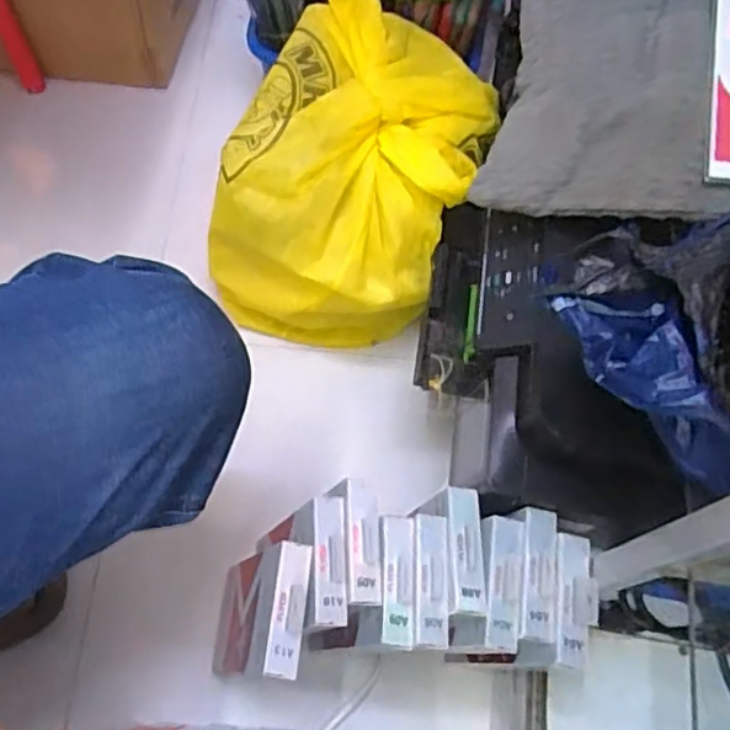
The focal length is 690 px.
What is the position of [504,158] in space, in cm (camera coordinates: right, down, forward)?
(11.3, -17.4, 61.6)

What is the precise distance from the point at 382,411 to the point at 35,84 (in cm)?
71.5

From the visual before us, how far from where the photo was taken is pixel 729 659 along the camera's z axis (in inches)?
26.20

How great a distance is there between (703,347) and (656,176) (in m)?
0.209

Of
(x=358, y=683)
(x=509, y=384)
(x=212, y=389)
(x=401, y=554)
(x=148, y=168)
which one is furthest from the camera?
(x=148, y=168)

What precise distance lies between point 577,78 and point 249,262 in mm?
355

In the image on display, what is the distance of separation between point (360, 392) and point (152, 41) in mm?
573

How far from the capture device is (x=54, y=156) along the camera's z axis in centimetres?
96.7

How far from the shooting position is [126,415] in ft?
1.260

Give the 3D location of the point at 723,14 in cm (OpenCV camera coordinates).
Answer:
(28.4, -28.3, 62.3)

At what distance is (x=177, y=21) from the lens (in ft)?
3.255

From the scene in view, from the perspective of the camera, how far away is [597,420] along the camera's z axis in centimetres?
57.1

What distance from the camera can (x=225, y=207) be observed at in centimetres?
72.8

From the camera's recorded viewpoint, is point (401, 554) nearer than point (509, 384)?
Yes

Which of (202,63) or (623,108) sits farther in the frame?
(202,63)

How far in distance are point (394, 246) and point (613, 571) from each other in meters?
0.369

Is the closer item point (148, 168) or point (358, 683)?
point (358, 683)

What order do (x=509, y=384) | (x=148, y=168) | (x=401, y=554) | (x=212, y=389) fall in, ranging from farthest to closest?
1. (x=148, y=168)
2. (x=509, y=384)
3. (x=401, y=554)
4. (x=212, y=389)

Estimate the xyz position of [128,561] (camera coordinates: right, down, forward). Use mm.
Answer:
(-254, 212, 709)

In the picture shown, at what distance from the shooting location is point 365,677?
70.2 centimetres

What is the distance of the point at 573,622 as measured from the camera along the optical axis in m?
0.555

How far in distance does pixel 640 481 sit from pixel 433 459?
264mm

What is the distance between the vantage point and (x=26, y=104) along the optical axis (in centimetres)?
99.2
